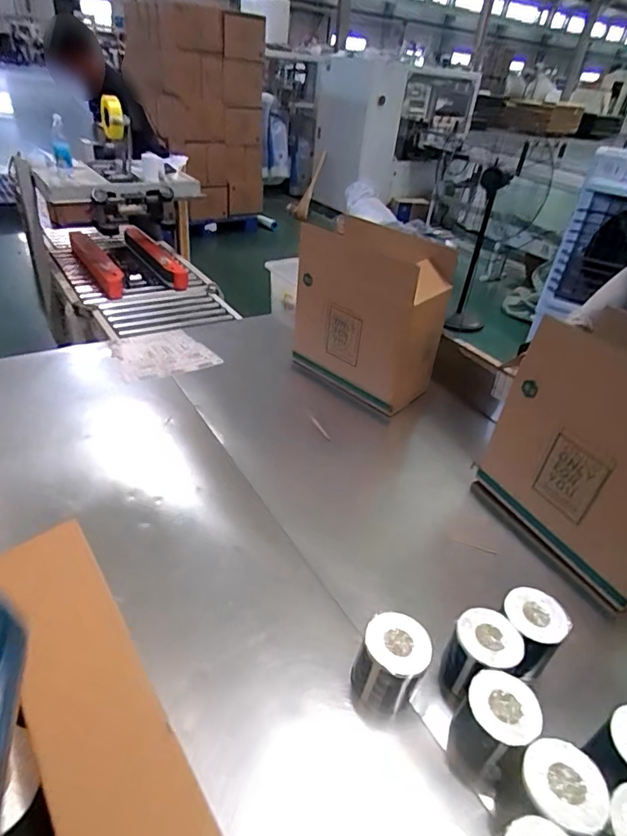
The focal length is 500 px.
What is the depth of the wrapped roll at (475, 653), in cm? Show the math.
Opposite edges: (439, 685), (522, 636)
Physical size ≈ 14.6 cm
Size in pixels = √((522 − 439)² + (685 − 636)²) = 96 px
Distance from the camera = focal length × physical size / size in pixels = 500 × 14.6 / 96 = 76.0 cm
